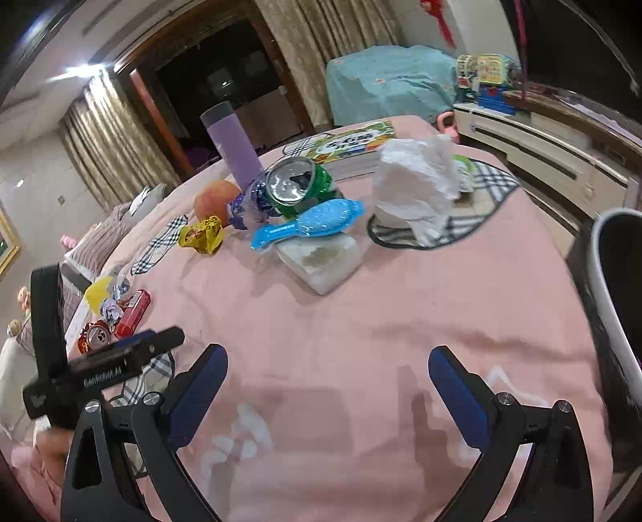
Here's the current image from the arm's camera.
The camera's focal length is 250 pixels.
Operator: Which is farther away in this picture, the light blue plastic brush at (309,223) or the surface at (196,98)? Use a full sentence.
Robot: Comparing the light blue plastic brush at (309,223) with the surface at (196,98), the object at greater depth is the surface at (196,98).
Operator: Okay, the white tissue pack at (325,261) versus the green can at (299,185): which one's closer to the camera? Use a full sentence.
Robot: The nearer to the camera, of the white tissue pack at (325,261) and the green can at (299,185), is the white tissue pack.
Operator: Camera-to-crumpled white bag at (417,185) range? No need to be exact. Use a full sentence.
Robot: The camera is separated from the crumpled white bag at (417,185) by 7 inches.
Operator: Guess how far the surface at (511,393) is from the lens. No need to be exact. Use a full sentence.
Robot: The surface at (511,393) sits 4 inches from the camera.
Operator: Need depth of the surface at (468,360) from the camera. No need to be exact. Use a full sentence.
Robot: The surface at (468,360) sits 5 inches from the camera.
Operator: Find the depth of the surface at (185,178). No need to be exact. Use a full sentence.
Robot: Seen from the camera, the surface at (185,178) lies at a depth of 87 inches.
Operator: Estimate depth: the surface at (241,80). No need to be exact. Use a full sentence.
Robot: The picture puts the surface at (241,80) at a depth of 99 inches.
